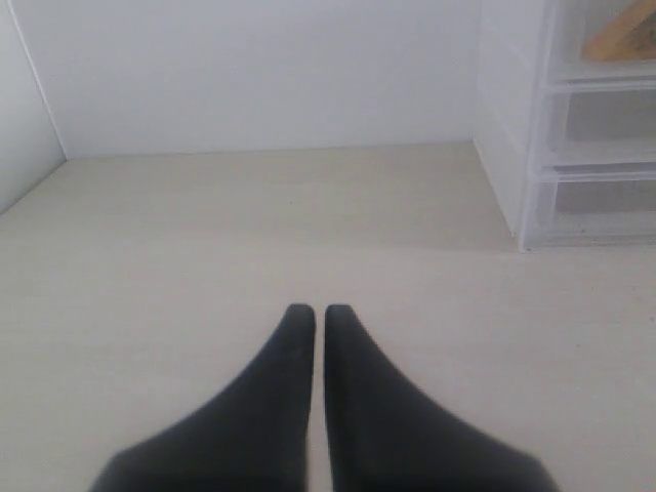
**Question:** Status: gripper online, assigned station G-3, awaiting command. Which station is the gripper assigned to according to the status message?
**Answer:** Station G-3.

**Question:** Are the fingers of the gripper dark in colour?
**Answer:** Yes, the fingers of the gripper are dark in colour.

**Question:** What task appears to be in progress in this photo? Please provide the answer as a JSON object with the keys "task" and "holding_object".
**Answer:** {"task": "no clear task; the gripper is over an empty area of the surface", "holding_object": false}

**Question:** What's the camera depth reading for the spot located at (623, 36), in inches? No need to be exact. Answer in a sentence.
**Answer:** Looking through the camera, the spot located at (623, 36) is about 15 inches away.

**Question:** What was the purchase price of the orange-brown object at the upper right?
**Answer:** The price of the orange-brown object cannot be determined from the photo.

